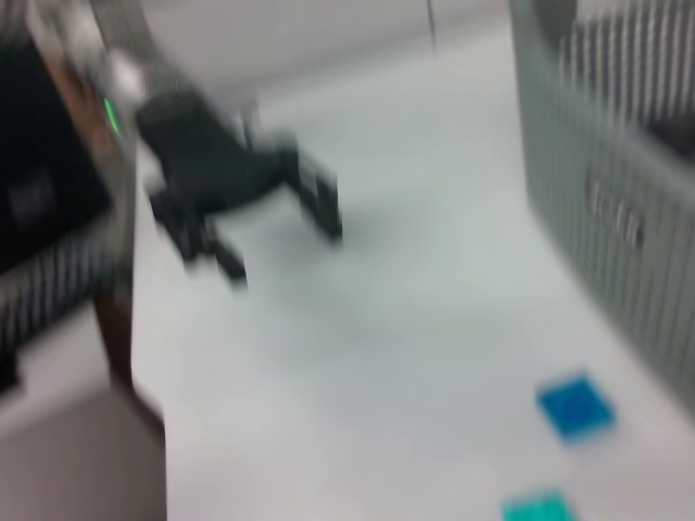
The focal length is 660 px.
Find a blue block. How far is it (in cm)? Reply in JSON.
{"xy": [572, 406], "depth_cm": 37.1}
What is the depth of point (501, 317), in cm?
43.4
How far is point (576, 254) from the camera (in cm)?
42.2
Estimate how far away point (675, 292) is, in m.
0.31
